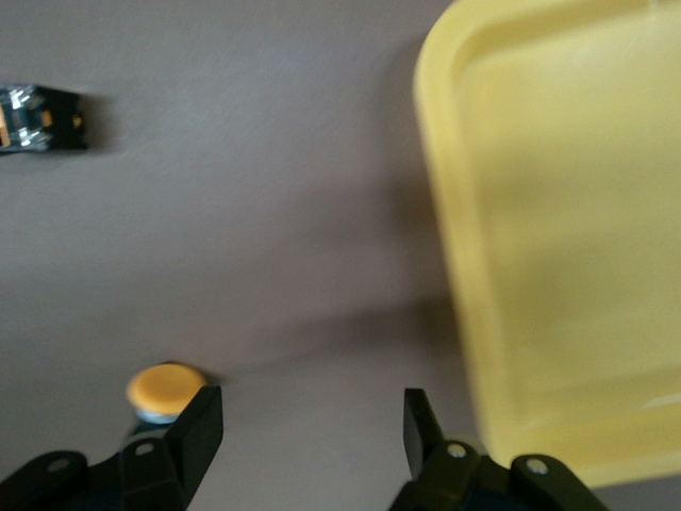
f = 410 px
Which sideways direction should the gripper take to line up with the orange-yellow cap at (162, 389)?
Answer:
left
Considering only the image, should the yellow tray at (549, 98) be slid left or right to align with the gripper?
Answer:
left
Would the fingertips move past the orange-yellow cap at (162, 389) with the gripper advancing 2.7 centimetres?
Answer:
Nope
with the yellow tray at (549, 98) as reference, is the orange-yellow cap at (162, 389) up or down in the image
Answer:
down
